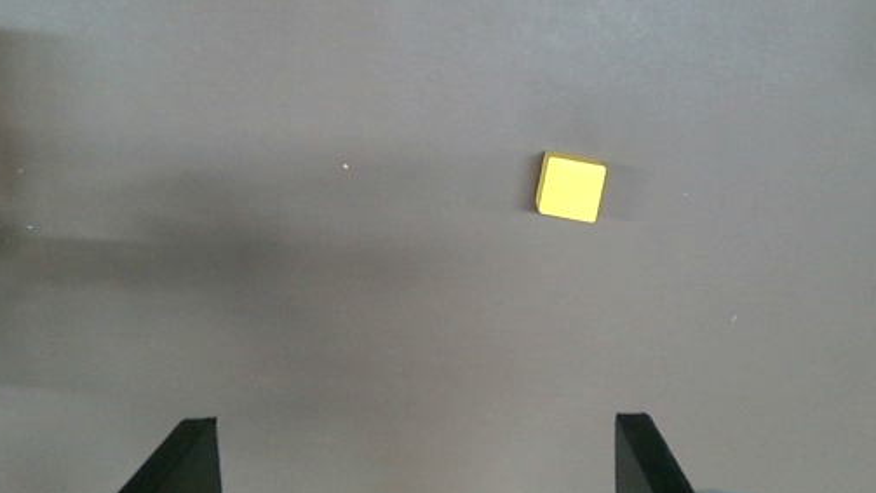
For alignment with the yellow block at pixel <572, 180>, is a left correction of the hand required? No
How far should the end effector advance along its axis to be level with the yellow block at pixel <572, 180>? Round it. 41 cm
